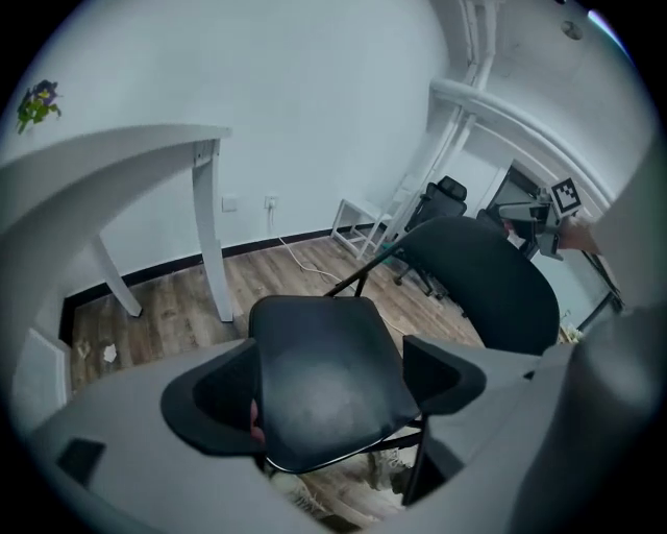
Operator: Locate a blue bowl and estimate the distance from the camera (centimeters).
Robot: The camera can't see the blue bowl from here.
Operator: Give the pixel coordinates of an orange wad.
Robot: The camera can't see the orange wad from here.
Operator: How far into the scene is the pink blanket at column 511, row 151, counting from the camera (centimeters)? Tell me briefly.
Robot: The camera can't see the pink blanket from here.
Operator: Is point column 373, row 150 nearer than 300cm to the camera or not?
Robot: yes
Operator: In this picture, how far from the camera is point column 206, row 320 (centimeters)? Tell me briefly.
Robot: Point column 206, row 320 lies at roughly 60.6cm from the camera.
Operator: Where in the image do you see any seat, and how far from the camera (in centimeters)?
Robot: column 324, row 366, 30.1cm
